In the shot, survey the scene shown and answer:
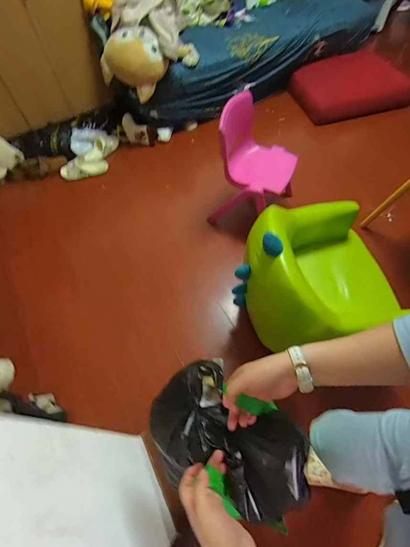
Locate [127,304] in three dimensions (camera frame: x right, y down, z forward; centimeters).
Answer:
(-34.7, 14.1, 131.3)

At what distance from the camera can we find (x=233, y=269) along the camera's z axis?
4.459ft

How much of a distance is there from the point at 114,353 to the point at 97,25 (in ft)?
5.562

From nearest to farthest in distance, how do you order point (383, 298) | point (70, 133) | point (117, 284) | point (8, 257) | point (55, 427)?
point (55, 427) < point (383, 298) < point (117, 284) < point (8, 257) < point (70, 133)

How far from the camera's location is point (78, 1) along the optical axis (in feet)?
4.806

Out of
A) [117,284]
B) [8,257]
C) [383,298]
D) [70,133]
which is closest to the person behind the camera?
[383,298]

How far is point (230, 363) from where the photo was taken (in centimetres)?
114.8

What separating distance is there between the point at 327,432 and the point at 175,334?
29.04 inches

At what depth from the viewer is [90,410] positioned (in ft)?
3.453

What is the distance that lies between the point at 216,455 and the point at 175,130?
1.874 meters

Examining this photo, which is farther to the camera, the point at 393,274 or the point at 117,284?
the point at 393,274

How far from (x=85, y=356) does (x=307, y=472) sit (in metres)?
0.884

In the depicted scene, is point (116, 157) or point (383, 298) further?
point (116, 157)

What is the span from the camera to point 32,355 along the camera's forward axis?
1.200 m

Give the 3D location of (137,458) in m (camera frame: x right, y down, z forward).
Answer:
(-0.173, 0.477, 0.755)

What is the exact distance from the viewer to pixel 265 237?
79.8 cm

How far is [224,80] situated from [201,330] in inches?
61.49

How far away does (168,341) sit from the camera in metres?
1.226

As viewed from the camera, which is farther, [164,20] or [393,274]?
[393,274]

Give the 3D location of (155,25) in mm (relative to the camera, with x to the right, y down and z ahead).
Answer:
(-235, -1177, 1388)

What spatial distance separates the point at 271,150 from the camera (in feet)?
4.543

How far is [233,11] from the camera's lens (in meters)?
1.828

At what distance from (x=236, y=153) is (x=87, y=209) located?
0.847 metres
